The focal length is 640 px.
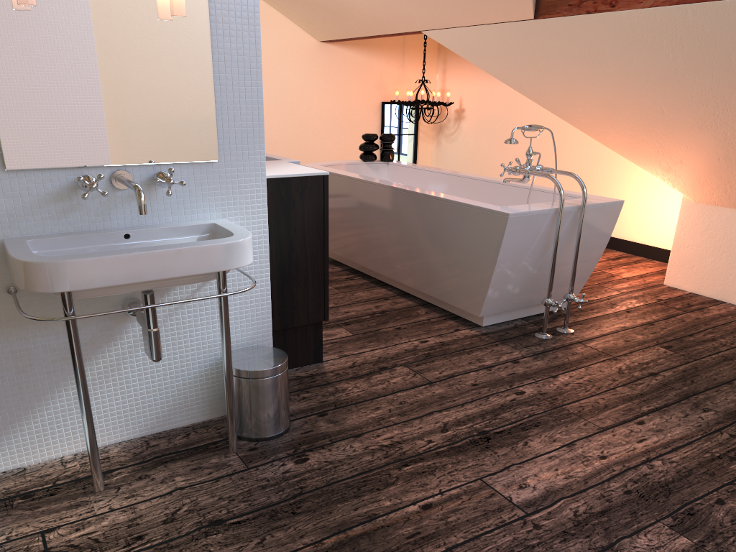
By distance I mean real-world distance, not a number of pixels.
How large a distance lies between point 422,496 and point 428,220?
1743mm

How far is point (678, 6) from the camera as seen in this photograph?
2.97 m

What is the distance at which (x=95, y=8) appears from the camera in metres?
1.74

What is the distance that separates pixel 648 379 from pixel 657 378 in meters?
0.05

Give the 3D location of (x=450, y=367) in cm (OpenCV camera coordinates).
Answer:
(37, 29, 284)

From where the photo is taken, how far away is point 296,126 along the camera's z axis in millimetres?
5871

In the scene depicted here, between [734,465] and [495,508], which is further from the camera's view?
[734,465]

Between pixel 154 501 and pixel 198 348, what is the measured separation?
0.55 m

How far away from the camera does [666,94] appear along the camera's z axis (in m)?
3.39

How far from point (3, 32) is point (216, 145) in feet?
2.06

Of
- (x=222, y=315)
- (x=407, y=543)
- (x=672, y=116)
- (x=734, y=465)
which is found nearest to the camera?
(x=407, y=543)

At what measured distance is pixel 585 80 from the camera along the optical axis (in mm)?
3748

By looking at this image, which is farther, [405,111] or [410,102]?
[405,111]

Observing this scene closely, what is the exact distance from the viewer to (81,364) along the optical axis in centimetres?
171

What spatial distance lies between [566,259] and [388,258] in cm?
104

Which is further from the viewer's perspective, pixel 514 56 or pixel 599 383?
pixel 514 56

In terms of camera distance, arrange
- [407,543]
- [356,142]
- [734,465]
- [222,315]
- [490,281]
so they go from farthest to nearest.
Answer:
1. [356,142]
2. [490,281]
3. [734,465]
4. [222,315]
5. [407,543]

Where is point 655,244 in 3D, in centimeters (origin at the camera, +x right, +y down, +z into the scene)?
(214, -43, 473)

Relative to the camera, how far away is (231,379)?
77.9 inches

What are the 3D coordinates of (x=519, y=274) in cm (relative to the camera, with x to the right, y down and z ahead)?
(74, -13, 312)

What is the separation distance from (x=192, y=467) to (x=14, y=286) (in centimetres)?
77

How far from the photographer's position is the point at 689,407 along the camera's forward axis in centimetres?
252

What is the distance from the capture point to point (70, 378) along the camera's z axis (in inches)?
80.0
